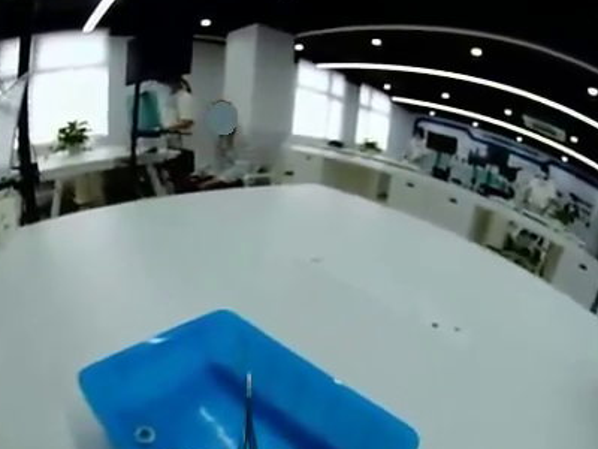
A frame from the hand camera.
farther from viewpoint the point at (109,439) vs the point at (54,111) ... The point at (54,111).
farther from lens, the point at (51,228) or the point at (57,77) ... The point at (57,77).
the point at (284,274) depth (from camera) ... 16.3in.
